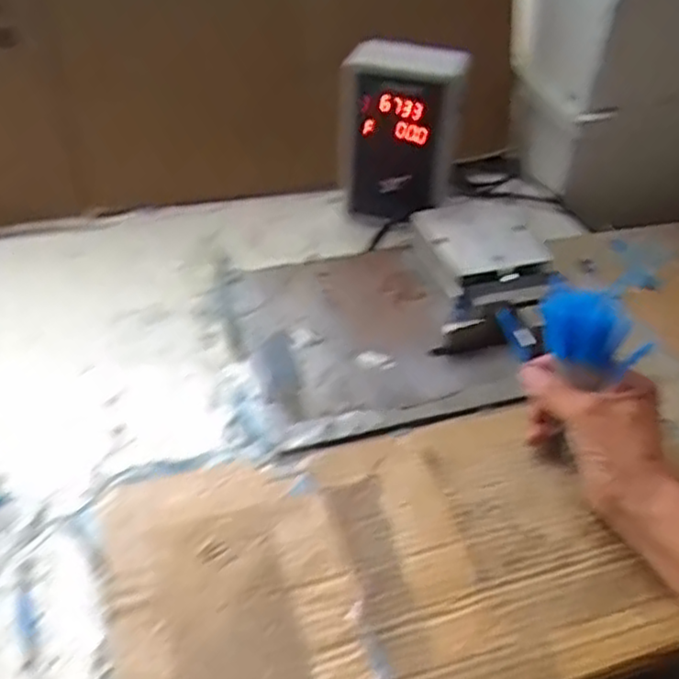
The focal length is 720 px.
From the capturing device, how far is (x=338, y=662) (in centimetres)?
44.4

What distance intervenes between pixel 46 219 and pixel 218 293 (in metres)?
0.235

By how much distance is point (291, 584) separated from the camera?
48.2 centimetres

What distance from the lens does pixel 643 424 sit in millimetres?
504

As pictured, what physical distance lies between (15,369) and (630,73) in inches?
28.95

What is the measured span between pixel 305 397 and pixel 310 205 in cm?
29.2

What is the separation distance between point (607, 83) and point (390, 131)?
338 mm

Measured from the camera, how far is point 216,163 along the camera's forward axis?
1001mm

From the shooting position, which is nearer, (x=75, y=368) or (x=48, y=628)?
(x=48, y=628)

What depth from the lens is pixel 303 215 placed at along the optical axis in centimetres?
80.9

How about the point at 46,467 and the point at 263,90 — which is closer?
the point at 46,467

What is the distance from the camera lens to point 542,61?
2.724 feet

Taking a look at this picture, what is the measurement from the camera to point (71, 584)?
479mm

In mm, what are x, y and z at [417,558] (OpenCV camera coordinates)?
(54, 151, 500)

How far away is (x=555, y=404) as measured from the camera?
0.533 meters

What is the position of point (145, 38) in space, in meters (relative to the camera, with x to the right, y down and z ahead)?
(-0.257, -0.398, 0.959)

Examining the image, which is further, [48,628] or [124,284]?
[124,284]

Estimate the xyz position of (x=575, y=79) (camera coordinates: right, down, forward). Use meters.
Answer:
(0.259, -0.286, 0.795)

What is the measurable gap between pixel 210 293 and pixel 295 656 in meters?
0.369

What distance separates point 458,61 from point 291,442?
1.399 feet

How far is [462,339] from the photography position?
633 mm

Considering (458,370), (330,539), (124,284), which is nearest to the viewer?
(330,539)

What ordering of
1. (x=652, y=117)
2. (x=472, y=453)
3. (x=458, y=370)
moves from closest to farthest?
(x=472, y=453) < (x=458, y=370) < (x=652, y=117)
